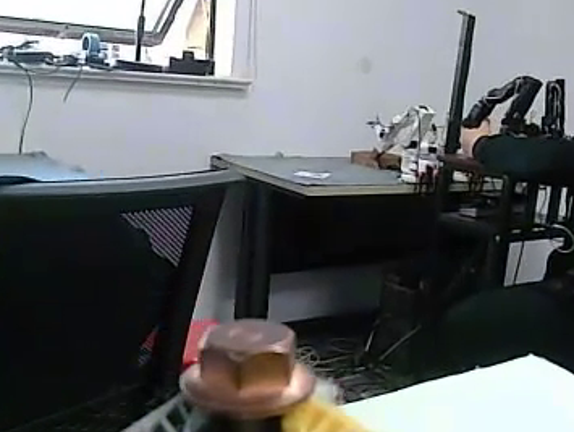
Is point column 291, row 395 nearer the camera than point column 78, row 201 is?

yes

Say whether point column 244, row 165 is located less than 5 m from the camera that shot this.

yes

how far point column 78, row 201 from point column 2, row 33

1.99 m

